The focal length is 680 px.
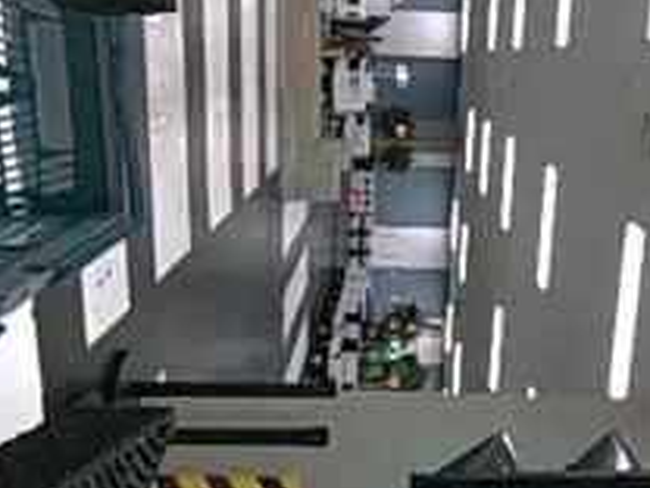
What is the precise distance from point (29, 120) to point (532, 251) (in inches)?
278.54

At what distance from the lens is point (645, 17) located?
4.048 m

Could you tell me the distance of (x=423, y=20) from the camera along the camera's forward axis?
12.433m

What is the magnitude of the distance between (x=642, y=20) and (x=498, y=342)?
17.694 ft

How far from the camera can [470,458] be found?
198.6 cm

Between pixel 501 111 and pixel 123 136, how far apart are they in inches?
369.75

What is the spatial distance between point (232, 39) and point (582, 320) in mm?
3420

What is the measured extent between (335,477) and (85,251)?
2439mm

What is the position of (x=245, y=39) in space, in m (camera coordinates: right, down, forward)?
(-0.553, -1.470, 4.920)

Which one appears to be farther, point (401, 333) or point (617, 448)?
point (401, 333)

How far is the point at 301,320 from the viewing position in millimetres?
8722

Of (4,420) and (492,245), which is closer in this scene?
(4,420)

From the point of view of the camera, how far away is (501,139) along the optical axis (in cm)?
939.8

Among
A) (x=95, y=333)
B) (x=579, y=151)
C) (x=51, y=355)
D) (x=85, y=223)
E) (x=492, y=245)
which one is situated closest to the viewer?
(x=85, y=223)

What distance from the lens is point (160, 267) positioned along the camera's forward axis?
3425mm

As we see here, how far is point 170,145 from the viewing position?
3.468 meters

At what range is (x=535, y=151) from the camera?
23.309ft

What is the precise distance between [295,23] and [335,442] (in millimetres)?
5010

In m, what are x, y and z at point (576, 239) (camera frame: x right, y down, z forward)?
(2.130, -0.036, 5.504)

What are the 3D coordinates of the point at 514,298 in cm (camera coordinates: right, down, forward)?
(231.9, 67.2, 809.4)

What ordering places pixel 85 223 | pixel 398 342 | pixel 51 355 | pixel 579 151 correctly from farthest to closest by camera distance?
pixel 398 342
pixel 579 151
pixel 51 355
pixel 85 223

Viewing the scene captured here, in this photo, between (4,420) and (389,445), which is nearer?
(4,420)

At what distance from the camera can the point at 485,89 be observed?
34.999ft
